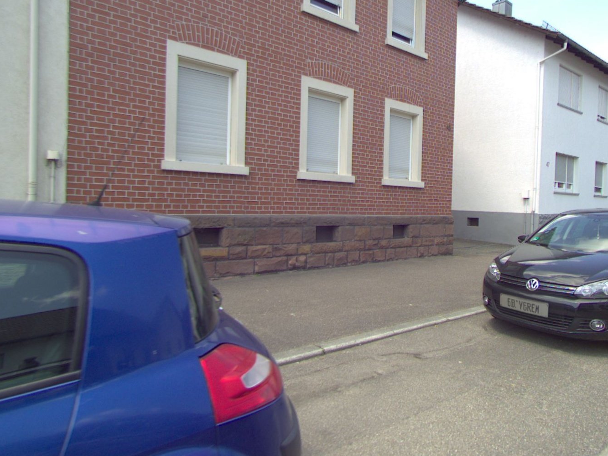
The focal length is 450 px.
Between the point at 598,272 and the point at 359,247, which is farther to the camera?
the point at 359,247

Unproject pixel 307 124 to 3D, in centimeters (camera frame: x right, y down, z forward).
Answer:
(8, -185, 840)

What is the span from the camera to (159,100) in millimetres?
6737

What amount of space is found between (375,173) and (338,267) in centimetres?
222

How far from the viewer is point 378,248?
32.1ft

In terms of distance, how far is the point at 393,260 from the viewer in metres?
10.0

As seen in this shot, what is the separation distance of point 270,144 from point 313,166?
1170mm

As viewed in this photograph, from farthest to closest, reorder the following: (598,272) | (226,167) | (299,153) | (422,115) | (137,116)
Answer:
(422,115) > (299,153) > (226,167) > (137,116) > (598,272)

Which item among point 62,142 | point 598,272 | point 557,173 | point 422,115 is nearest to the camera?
point 598,272

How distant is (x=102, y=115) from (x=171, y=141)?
97 cm

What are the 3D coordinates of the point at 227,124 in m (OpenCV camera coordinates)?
(-1.26, -1.66, 7.60)

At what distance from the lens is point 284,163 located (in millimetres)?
8161

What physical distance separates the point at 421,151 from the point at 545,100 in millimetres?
6869

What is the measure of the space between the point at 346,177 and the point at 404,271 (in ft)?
6.96

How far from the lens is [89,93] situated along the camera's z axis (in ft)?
20.1

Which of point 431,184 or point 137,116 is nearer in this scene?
point 137,116

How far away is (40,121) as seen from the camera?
19.1 ft

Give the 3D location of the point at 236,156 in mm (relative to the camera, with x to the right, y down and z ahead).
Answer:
(-1104, -1145, 7584)

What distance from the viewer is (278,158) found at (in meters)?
8.04

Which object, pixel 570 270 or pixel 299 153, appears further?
pixel 299 153

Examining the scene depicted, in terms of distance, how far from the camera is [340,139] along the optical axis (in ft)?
30.2

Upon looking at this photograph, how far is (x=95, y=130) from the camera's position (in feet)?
20.4

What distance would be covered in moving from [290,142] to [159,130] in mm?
2371
